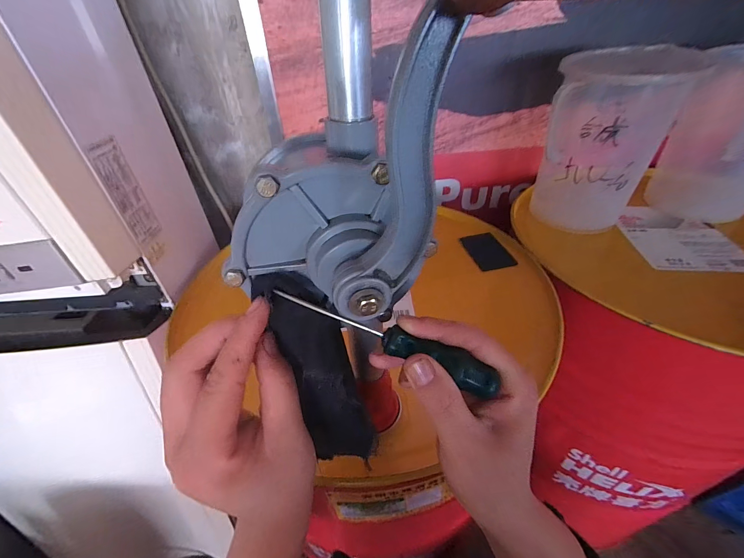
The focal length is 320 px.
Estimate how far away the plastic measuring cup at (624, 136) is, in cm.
56.5
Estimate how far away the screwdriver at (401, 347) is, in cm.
18.0
